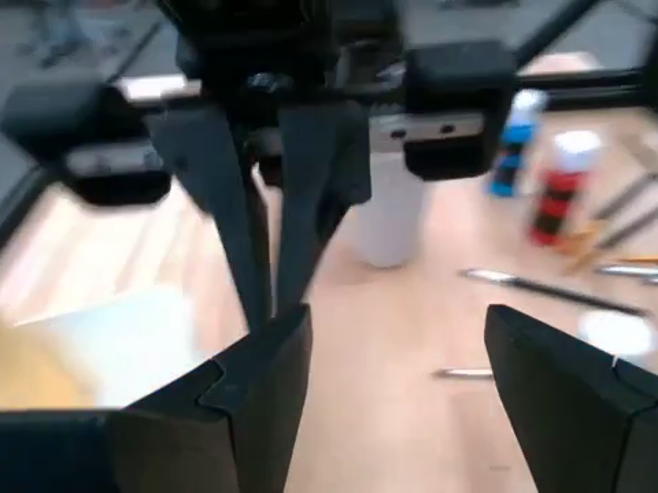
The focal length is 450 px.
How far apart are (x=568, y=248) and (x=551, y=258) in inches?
0.81

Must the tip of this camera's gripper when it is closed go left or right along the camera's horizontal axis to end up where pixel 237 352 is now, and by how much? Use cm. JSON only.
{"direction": "left", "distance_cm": 3.4}

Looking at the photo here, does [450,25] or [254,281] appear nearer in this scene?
[254,281]

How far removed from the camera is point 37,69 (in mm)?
2871

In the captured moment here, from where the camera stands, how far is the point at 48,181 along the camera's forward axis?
51.0 centimetres

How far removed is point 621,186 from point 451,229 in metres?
0.194

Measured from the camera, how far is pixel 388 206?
1.038ft

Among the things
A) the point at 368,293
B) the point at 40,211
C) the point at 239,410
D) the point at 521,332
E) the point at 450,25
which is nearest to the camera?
the point at 239,410

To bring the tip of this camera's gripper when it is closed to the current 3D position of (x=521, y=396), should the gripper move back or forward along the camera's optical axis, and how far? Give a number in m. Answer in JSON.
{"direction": "back", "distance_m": 0.023}

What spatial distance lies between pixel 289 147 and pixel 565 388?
11.2 centimetres

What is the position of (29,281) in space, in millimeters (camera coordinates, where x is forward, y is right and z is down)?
(402, -259, 30)

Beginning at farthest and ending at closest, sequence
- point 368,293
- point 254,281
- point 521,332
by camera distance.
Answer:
point 368,293
point 254,281
point 521,332

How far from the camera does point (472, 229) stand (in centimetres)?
40.5

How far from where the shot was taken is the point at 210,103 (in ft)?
0.527

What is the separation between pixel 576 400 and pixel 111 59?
3493 millimetres

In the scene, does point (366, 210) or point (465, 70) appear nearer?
point (465, 70)

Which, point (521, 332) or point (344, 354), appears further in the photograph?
point (344, 354)

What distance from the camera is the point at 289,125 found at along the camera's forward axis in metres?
0.152

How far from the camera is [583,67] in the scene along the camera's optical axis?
618mm

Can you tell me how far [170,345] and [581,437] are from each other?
0.928 ft

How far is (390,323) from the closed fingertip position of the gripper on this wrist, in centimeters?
23.2

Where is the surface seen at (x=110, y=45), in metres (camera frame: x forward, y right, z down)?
(3.108, -1.474, -1.361)

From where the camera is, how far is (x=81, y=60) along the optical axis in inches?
115.12

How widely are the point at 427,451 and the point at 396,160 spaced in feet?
0.596

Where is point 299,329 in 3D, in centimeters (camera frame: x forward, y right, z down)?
(9.4, -0.6, 1.7)

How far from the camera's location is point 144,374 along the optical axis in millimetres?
301

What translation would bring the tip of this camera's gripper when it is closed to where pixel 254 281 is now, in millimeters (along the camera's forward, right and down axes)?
(34, -42, -9)
